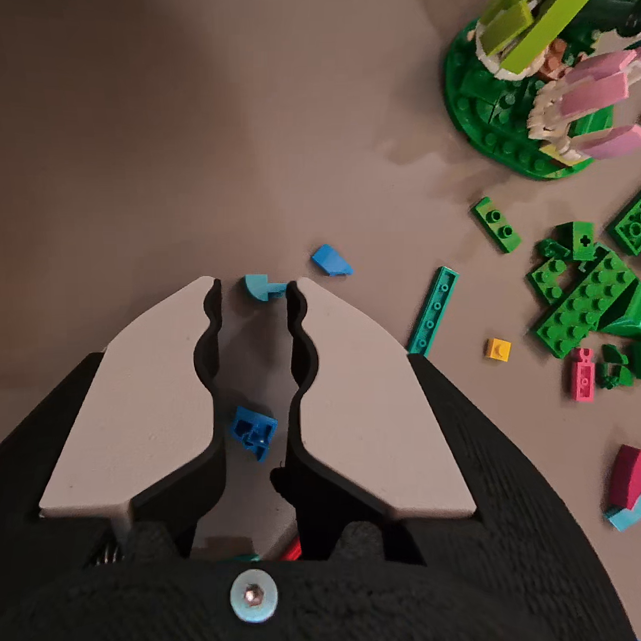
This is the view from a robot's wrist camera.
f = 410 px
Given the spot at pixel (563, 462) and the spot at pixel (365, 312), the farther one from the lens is the spot at pixel (563, 462).
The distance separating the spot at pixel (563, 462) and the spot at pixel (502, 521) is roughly 6.0 inches.
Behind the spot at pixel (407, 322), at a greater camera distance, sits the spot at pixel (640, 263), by 1.4 inches.
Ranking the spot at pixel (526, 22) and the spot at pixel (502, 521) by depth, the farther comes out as the spot at pixel (526, 22).
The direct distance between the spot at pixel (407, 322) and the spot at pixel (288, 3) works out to 5.2 inches.
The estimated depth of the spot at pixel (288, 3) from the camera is 6.1 inches.
